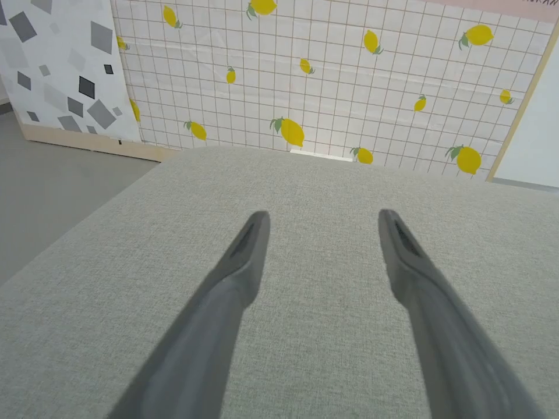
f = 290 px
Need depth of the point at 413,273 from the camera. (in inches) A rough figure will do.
About 3 inches.

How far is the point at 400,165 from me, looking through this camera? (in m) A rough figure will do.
About 0.91 meters.

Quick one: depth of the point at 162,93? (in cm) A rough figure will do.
About 99 centimeters.

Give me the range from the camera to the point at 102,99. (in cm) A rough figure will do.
About 105 centimeters.

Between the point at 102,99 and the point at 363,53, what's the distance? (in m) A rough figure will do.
About 0.91 meters.

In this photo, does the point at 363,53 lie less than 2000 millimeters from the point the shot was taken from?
Yes.

